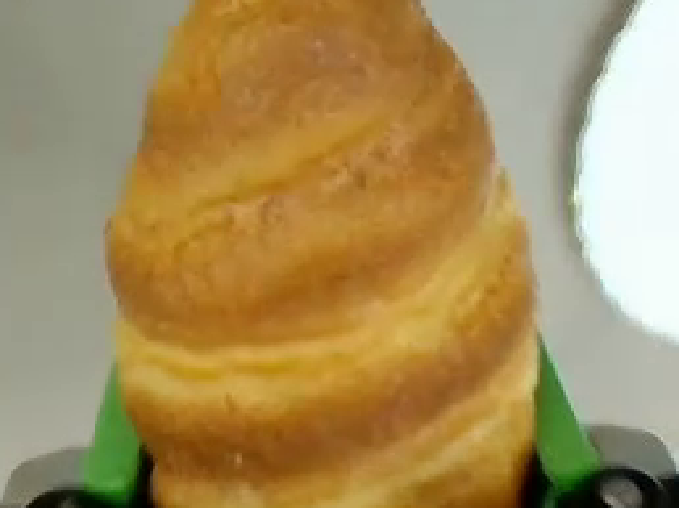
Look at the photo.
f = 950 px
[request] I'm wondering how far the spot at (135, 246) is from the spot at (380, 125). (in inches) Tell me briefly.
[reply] The estimated distance from the spot at (135, 246) to the spot at (380, 125) is 1.2 in.
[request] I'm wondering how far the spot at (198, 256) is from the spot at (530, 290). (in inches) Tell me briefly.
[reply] The estimated distance from the spot at (198, 256) to the spot at (530, 290) is 1.6 in.
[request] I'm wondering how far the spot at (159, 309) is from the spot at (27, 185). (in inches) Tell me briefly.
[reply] The estimated distance from the spot at (159, 309) to the spot at (27, 185) is 9.7 in.
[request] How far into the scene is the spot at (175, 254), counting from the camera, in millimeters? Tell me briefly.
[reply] Relative to the camera, the spot at (175, 254) sits at a depth of 103 mm.
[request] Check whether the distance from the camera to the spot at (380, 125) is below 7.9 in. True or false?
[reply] True.
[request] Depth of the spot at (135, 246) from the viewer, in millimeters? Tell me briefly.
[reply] The spot at (135, 246) is at a depth of 105 mm.
